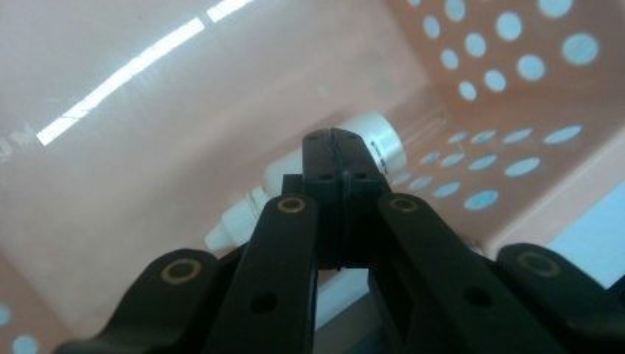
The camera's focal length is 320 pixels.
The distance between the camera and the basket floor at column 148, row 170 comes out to 0.136 metres.
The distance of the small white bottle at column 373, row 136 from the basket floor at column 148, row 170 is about 0.095 metres.
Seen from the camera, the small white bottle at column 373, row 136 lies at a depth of 0.119 metres.
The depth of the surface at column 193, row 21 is 0.135 metres.
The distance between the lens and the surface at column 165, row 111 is 0.135 metres.
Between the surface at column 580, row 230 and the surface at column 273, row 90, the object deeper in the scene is the surface at column 580, row 230.
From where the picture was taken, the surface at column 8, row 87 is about 0.127 metres away.
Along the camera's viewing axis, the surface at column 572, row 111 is 0.092 metres out.
